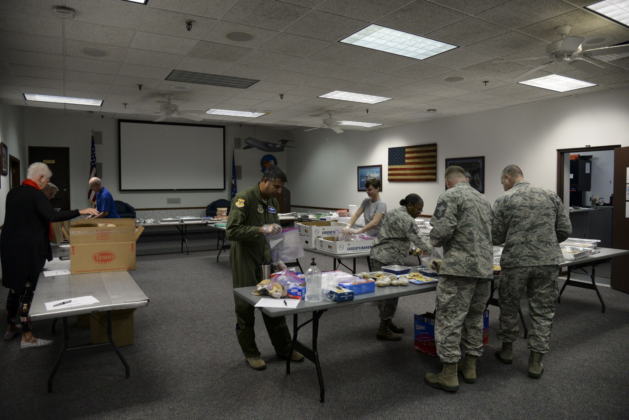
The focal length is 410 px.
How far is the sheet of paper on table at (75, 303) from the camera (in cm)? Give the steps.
Edges: (45, 306), (96, 298)
Actual size ≈ 32.9 cm
Size in pixels = √((96 − 45)² + (306 − 298)²) = 52 px
Distance from the camera = focal length × actual size / size in pixels = 410 × 32.9 / 52 = 259.4 cm
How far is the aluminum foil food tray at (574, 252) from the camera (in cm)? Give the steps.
Edges: (561, 250), (590, 250)
Actual size ≈ 31.7 cm
Size in pixels = 590 − 561 = 29 px
Distance from the camera = focal length × actual size / size in pixels = 410 × 31.7 / 29 = 448.2 cm
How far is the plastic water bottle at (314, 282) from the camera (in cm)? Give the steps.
Edges: (313, 257), (312, 302)
Actual size ≈ 29.4 cm
Size in pixels = √((313 − 312)² + (302 − 257)²) = 45 px
Distance from the camera = focal length × actual size / size in pixels = 410 × 29.4 / 45 = 267.9 cm
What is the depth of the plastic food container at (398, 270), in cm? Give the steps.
Edges: (381, 268), (410, 270)
Actual size ≈ 24.6 cm
Size in pixels = √((410 − 381)² + (270 − 268)²) = 29 px
Distance from the camera = focal length × actual size / size in pixels = 410 × 24.6 / 29 = 347.8 cm
